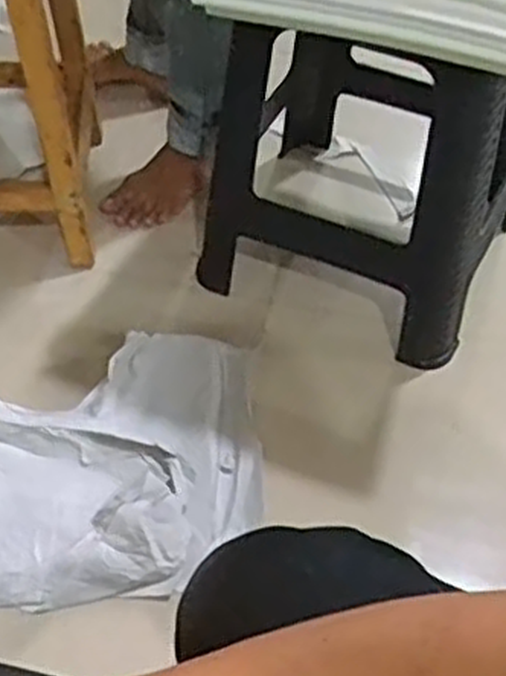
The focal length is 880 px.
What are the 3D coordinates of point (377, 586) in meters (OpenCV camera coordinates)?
(0.074, 0.148, 0.519)

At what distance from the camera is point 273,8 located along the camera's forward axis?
33.06 inches

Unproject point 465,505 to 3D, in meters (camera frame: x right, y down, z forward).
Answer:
(0.242, 0.192, 1.003)

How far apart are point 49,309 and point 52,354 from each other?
7.9cm

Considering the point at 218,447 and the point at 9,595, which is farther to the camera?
the point at 218,447

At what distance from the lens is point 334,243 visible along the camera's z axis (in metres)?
1.069

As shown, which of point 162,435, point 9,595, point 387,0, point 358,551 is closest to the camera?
point 358,551

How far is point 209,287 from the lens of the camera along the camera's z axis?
1.176 m

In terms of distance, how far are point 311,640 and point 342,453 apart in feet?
2.067

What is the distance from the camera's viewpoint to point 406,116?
123.5 centimetres

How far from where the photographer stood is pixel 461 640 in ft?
1.248

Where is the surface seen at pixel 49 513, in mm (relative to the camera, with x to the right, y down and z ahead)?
(-228, 196, 966)

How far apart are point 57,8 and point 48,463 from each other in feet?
1.989

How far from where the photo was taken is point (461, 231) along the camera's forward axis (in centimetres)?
105.0

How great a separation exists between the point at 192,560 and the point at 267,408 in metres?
0.219

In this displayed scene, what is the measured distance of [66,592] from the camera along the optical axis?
2.971 feet

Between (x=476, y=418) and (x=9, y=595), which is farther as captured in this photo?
(x=476, y=418)

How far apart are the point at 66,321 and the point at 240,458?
312 millimetres

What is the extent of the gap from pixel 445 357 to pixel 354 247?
0.182m

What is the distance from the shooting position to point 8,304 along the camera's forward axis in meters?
1.174

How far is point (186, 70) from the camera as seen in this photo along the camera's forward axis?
1138mm

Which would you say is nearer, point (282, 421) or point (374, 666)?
point (374, 666)

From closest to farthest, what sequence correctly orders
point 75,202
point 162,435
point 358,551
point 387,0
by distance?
point 358,551, point 387,0, point 162,435, point 75,202
